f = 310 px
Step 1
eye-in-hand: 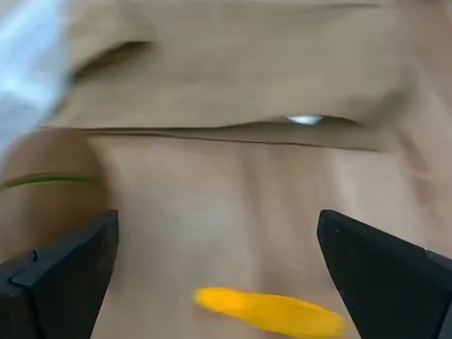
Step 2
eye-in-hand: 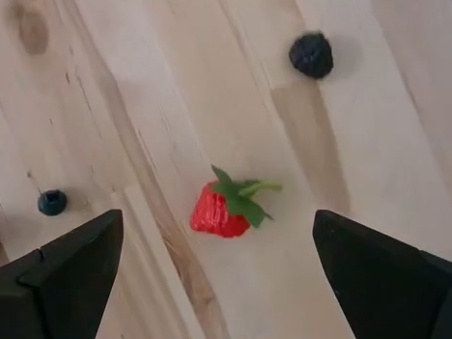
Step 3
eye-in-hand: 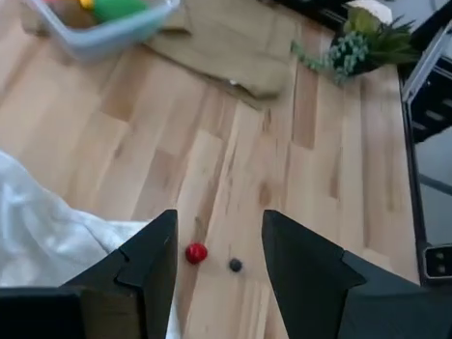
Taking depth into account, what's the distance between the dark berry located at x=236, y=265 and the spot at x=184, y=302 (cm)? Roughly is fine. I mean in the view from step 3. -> Just about 7 centimeters.
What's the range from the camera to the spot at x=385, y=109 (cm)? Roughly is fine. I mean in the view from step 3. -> 59 centimeters or so.
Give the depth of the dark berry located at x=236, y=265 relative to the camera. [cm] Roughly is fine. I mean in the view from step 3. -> Approximately 35 centimeters.
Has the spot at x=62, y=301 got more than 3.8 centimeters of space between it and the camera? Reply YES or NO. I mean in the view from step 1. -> YES
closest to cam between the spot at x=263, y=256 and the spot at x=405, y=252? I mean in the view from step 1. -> I'd say the spot at x=405, y=252.
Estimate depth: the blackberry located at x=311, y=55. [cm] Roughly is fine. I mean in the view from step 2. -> It's roughly 18 centimeters from the lens.
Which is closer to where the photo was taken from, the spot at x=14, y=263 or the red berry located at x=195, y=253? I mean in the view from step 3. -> It looks like the spot at x=14, y=263 is nearer.
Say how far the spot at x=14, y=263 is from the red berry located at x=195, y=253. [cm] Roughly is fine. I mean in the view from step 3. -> Estimated: 17 centimeters.
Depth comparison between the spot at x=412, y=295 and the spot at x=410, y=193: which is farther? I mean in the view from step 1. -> The spot at x=410, y=193 is more distant.
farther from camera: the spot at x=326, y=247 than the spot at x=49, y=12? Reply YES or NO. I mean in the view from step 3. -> NO
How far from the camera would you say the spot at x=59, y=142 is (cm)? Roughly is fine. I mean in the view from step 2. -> I'd estimate 18 centimeters.
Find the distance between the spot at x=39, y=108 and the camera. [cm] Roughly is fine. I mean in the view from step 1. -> I'd estimate 17 centimeters.
